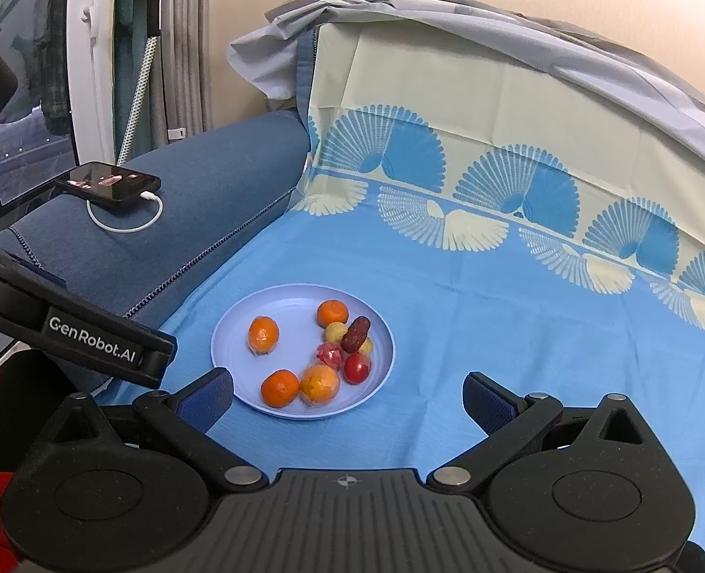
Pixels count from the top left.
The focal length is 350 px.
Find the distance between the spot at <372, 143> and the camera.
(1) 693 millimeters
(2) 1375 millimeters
(1)
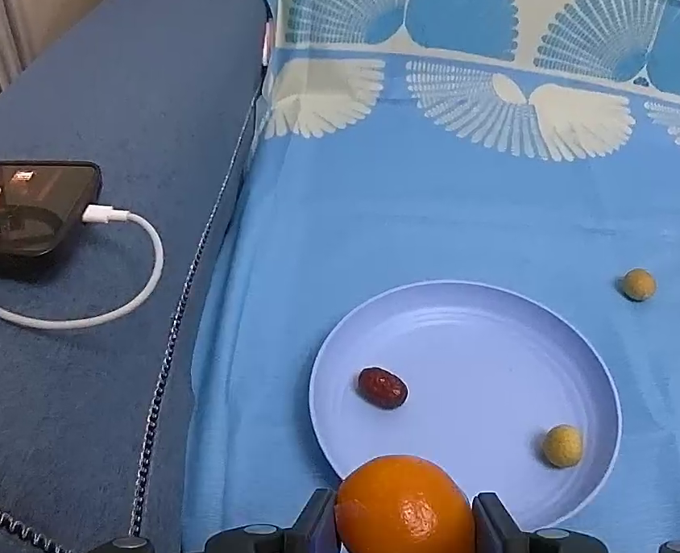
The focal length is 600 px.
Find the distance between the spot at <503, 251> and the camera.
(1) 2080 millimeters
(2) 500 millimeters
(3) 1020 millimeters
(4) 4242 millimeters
(2)
